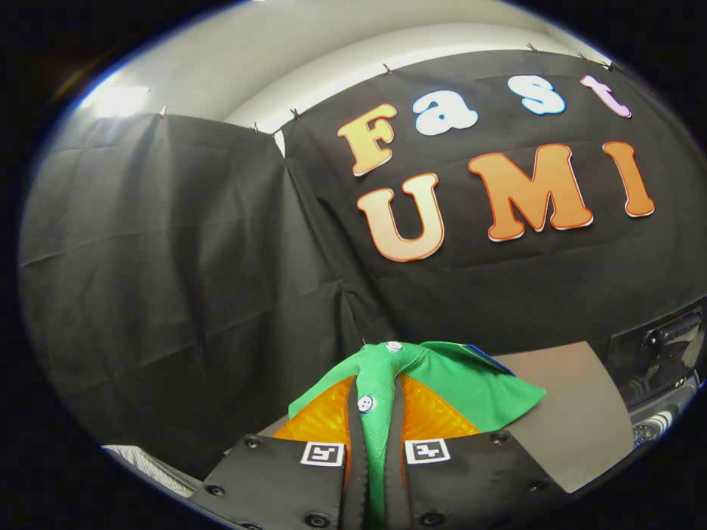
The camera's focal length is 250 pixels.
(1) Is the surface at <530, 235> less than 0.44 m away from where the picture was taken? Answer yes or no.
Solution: no
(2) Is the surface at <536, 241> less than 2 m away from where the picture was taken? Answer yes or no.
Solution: yes
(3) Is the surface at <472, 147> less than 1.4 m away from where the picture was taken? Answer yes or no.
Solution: yes
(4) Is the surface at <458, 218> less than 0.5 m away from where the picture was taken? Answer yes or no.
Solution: no
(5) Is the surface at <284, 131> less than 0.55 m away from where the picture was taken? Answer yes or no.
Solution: no
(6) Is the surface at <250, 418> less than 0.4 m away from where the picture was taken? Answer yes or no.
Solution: no
